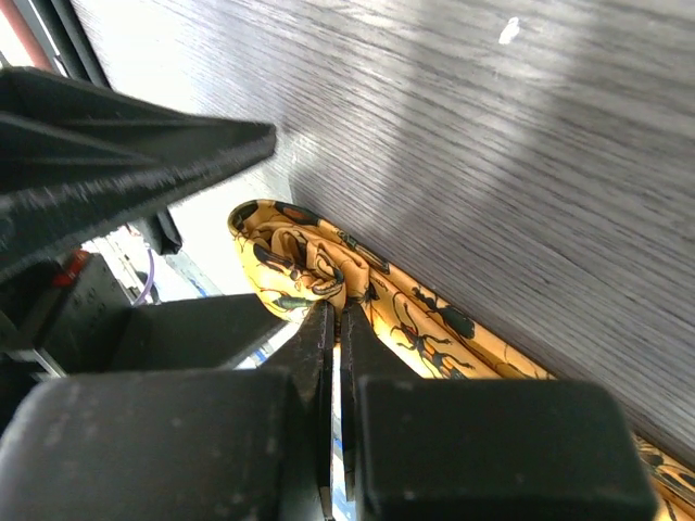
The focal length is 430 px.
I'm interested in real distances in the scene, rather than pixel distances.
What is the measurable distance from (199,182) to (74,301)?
0.078 meters

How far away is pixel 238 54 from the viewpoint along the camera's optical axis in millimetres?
137

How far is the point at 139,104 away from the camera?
0.131 m

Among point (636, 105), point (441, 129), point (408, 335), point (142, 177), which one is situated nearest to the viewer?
point (636, 105)

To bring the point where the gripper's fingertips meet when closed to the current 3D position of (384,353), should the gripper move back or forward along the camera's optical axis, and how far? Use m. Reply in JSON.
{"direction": "back", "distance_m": 0.055}

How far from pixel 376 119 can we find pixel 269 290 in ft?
0.250

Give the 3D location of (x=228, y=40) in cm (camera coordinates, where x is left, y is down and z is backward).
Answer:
(3.9, -7.1, -13.7)

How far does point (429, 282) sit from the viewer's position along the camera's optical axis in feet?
0.420

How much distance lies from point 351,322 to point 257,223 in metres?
0.065

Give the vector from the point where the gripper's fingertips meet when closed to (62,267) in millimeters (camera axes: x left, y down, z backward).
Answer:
(107, -15, -11)

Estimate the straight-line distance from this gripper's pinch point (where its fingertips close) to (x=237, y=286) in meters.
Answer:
0.187

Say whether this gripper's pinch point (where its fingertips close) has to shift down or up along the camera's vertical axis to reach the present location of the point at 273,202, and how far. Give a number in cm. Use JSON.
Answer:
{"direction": "up", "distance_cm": 4.1}

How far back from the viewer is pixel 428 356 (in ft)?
0.423

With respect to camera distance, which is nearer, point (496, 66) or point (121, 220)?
point (496, 66)

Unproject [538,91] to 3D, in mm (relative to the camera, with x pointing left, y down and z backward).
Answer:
(-32, -28, -71)

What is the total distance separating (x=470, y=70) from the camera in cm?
7.9

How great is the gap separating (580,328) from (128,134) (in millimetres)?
135

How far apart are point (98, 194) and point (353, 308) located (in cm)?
7.8

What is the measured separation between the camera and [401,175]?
0.361 feet

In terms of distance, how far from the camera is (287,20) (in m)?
0.110

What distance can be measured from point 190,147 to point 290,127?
0.032 metres

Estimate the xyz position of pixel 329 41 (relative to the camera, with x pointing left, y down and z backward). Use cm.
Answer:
(0.5, -5.3, -10.2)

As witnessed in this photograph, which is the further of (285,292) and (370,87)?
(285,292)

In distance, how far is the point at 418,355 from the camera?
0.432ft

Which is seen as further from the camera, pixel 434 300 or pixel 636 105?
pixel 434 300

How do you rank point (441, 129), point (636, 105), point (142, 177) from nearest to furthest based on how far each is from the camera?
1. point (636, 105)
2. point (441, 129)
3. point (142, 177)

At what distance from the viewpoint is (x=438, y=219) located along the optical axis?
109 mm
